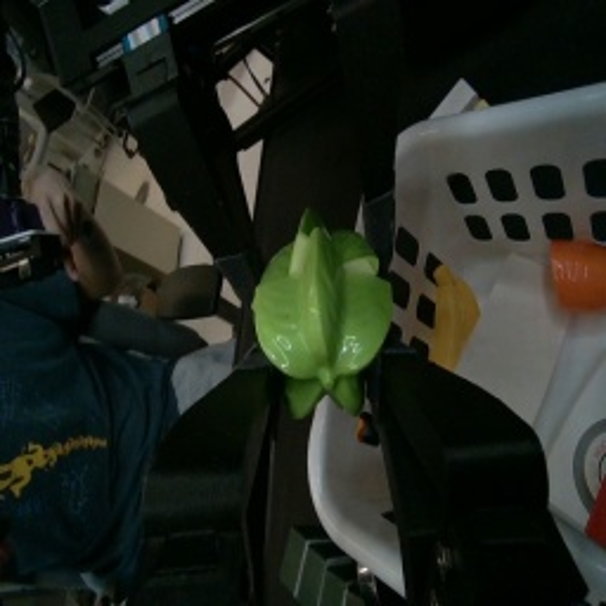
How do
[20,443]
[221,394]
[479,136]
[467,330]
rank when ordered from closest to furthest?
[221,394], [479,136], [467,330], [20,443]

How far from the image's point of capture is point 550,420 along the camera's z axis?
22.7 cm

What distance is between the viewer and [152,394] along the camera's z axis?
2.153 feet

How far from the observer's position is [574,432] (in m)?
0.209

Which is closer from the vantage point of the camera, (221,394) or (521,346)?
(221,394)

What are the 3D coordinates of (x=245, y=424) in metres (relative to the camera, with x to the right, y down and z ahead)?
(-0.014, 0.021, 0.084)

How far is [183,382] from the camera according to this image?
673 mm

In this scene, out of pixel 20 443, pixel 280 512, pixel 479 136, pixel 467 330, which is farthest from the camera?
pixel 20 443

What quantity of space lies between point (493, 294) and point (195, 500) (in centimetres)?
26.2

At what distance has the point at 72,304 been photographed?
0.647 metres

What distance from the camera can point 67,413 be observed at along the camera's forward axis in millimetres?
592

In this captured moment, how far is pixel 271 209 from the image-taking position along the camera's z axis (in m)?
0.497

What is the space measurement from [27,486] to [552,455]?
0.675 m

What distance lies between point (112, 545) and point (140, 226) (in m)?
1.119

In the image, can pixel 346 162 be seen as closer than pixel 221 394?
No

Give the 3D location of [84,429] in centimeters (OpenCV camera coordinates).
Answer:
(-35.9, 15.7, 59.9)

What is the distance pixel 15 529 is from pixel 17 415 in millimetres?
127

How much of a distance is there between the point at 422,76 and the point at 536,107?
220 millimetres

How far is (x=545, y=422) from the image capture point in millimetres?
228

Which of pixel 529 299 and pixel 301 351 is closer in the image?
pixel 301 351

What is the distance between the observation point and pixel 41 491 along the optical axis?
1.849 feet

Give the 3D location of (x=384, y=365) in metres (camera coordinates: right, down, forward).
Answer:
(0.023, 0.014, 0.109)

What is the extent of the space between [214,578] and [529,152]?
0.724ft
